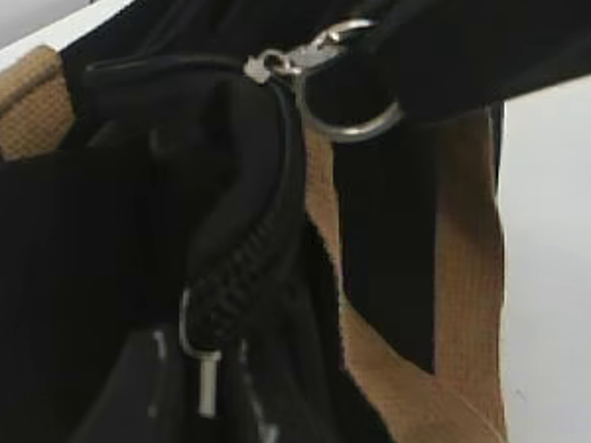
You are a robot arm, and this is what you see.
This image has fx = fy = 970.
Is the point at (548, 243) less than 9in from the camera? no
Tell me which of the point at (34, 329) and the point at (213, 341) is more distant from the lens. It's the point at (34, 329).
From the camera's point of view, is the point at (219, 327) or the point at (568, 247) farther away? The point at (568, 247) sits farther back.
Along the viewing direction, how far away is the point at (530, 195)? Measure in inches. About 17.8in from the camera.
